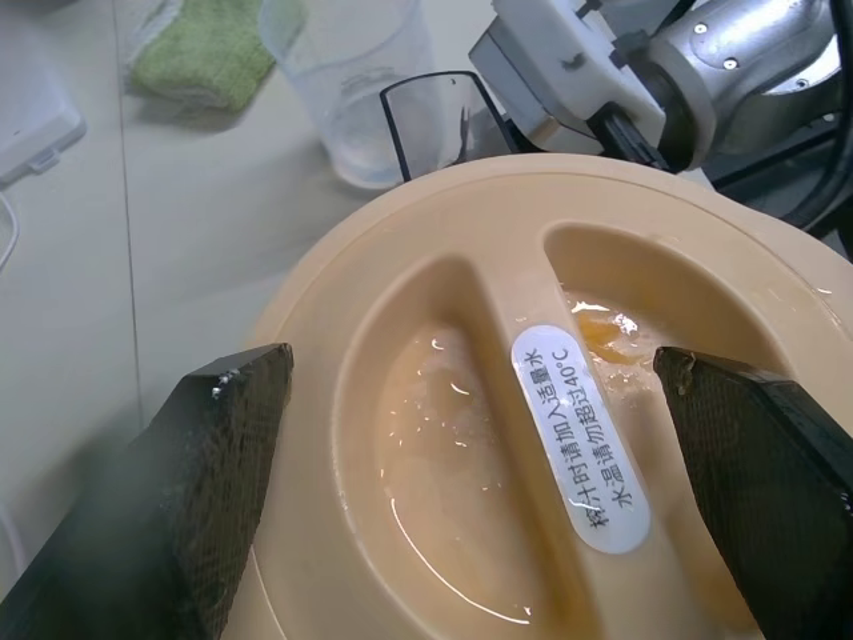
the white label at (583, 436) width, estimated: 1.3 centimetres.
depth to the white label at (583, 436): 9.1 centimetres.
